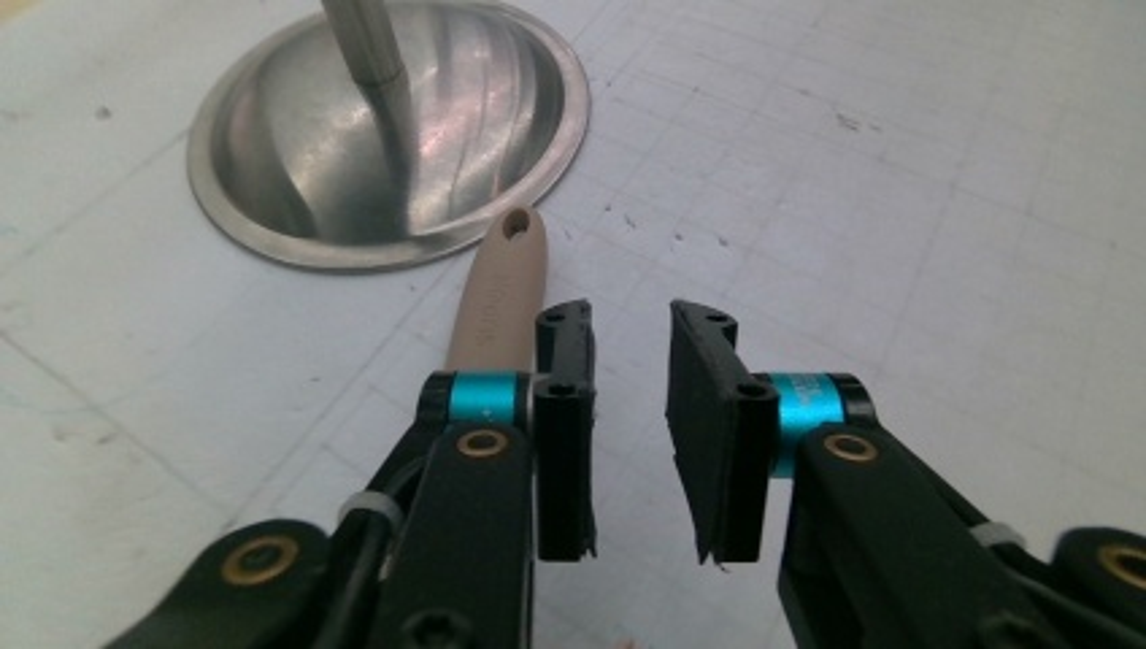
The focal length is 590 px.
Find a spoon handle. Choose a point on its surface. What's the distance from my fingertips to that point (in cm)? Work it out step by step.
Where the fingertips would meet: at (623, 363), depth: about 11.4 cm
Spoon handle: at (501, 296), depth: about 16.0 cm
Ahead = object depth - fingertip depth = 16.0 - 11.4 = 4.6 cm
Right of the fingertips: about -2.9 cm
Down from the fingertips: about -1.5 cm
Total distance = sqrt(ahead^2 + right^2 + down^2) = sqrt(4.6^2 + (-2.9)^2 + (-1.5)^2) = 5.6 cm
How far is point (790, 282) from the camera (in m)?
0.180
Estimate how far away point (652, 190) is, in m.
0.199
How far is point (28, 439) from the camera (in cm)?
16.1
